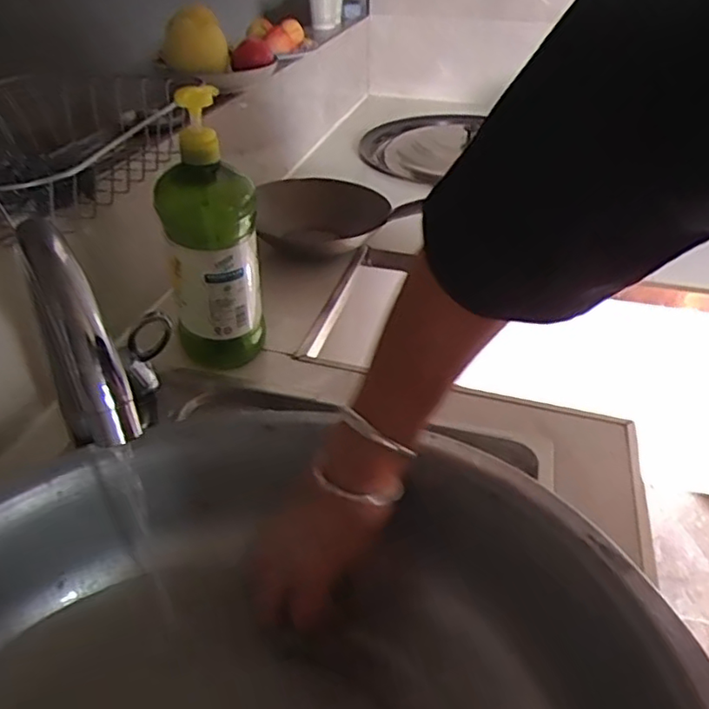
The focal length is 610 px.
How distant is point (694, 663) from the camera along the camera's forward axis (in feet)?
0.970

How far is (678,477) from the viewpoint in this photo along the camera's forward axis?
103.3 cm

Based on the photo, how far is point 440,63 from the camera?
1549 millimetres

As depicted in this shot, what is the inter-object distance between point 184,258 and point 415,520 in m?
0.317

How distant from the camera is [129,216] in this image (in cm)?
65.7

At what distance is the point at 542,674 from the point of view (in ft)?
1.200

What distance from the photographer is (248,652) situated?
1.475 feet

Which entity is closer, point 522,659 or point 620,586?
point 620,586

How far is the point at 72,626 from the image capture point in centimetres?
45.2

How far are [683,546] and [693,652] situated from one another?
126.2cm

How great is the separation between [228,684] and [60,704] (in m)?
0.112

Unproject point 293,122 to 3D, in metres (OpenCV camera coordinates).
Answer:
(-0.118, -0.448, 1.179)

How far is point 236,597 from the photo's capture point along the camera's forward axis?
47.2 cm

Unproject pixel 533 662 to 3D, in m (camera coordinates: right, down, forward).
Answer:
(0.109, 0.187, 0.373)

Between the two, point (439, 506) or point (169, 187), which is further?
point (169, 187)

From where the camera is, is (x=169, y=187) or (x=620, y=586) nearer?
(x=620, y=586)

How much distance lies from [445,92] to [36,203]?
130.1 cm

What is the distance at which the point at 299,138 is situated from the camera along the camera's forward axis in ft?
4.046

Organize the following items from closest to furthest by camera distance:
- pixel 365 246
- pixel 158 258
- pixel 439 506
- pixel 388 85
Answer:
pixel 439 506 < pixel 158 258 < pixel 365 246 < pixel 388 85

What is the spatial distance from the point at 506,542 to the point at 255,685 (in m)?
0.208

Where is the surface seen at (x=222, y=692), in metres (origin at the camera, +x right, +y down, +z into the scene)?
(-0.093, 0.239, 0.433)

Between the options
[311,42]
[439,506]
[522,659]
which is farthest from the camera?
[311,42]

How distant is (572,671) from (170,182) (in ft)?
1.613
